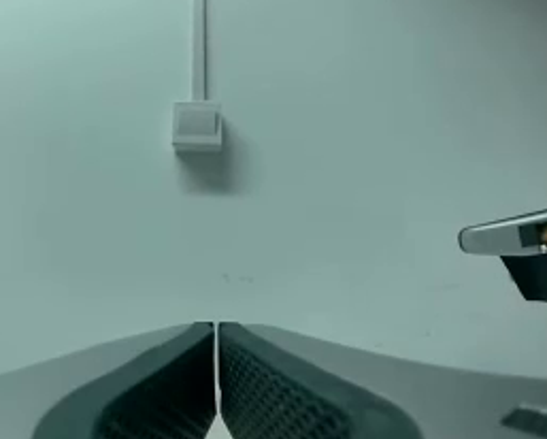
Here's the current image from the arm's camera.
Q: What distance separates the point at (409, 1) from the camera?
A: roughly 72.1 cm
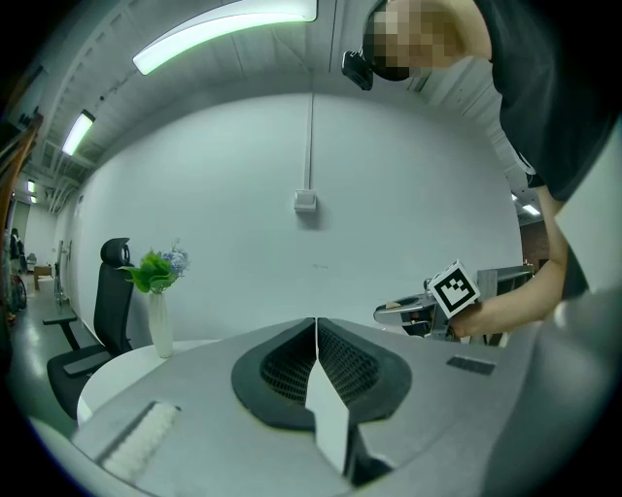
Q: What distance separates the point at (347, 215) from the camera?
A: roughly 61.0 cm
